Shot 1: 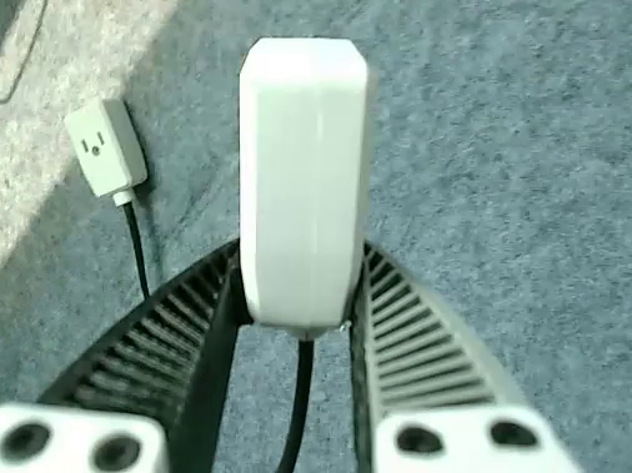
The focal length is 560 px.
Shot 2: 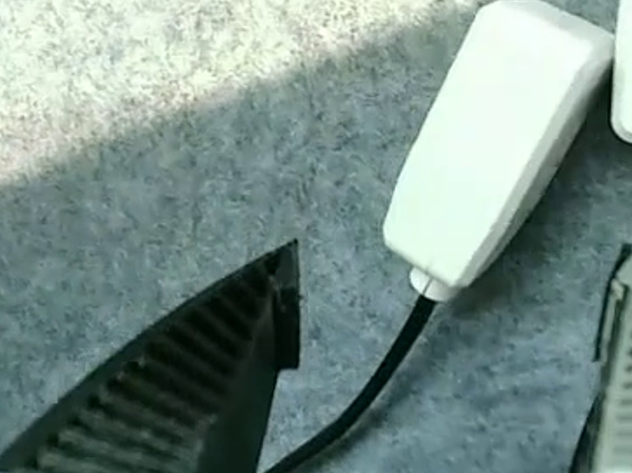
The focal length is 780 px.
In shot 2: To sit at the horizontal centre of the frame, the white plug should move left.
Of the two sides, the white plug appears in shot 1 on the left.
